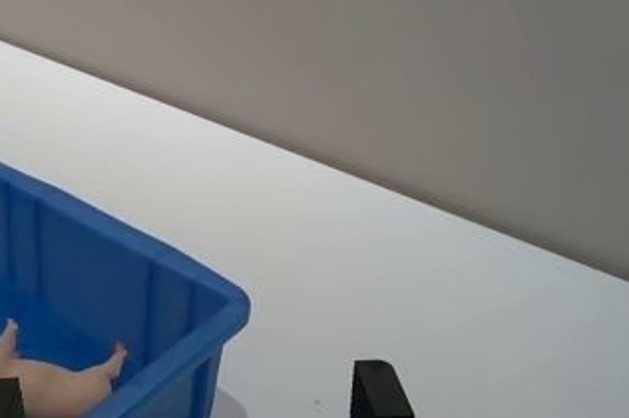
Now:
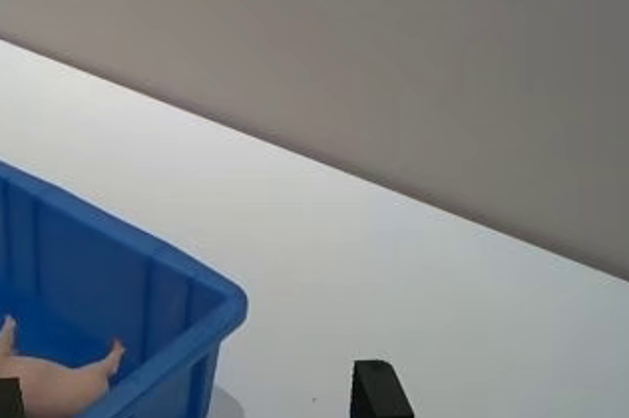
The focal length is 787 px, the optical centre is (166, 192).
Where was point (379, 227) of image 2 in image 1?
[381, 229]
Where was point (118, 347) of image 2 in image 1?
[120, 350]
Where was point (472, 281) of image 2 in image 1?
[475, 283]
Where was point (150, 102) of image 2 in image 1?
[151, 104]
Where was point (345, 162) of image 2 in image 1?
[347, 163]
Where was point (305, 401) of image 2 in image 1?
[308, 403]
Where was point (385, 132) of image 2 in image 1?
[386, 133]
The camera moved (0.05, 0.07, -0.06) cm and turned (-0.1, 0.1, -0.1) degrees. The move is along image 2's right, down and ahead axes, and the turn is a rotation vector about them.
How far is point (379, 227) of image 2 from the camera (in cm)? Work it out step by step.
In image 1: (381, 229)
Lens distortion: small
Corrected for the turn = (381, 229) rotated by (0.1, -0.1, 0.1) degrees = (379, 228)
Parallax in y = 228 − 227 = 1 px, too small to triangulate
Depth by eye ≈ 51.9 cm
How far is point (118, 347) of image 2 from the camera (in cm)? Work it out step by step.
In image 1: (120, 350)
Lens distortion: small
Corrected for the turn = (120, 350) rotated by (0.1, -0.1, 0.1) degrees = (118, 349)
Parallax in y = 349 − 347 = 2 px, too small to triangulate
Depth by eye ≈ 36.7 cm
